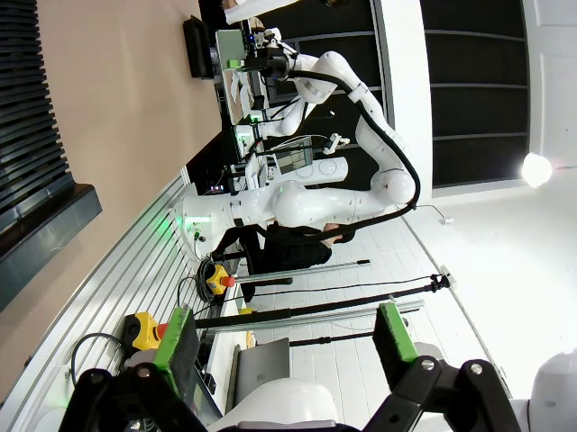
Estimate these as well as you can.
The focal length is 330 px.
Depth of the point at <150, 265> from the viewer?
roughly 732 mm
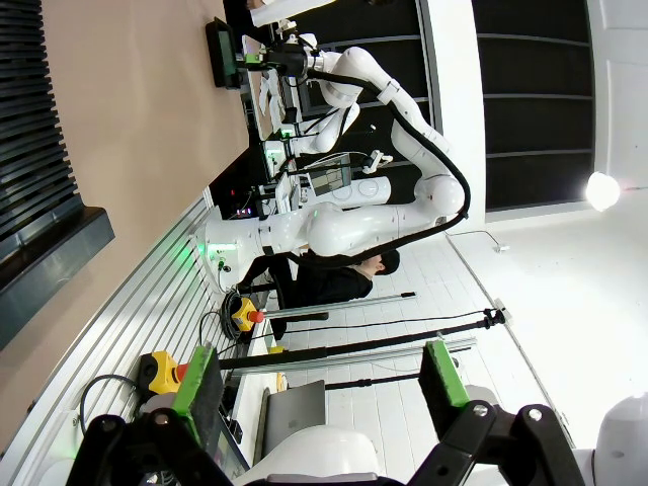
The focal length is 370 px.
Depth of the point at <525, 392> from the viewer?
roughly 2577 mm
